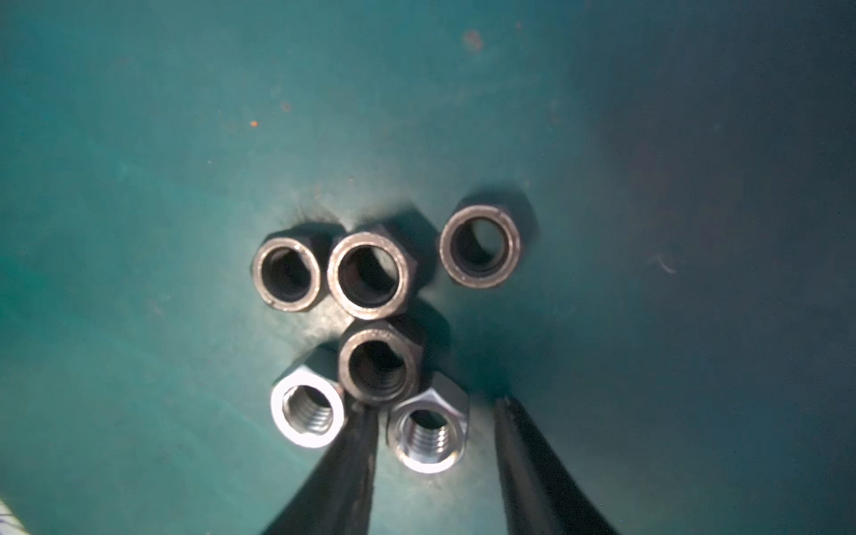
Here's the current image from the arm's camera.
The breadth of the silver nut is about 2.7 cm.
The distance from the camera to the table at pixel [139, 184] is 9.6 cm.
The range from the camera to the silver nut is 9.6 cm.
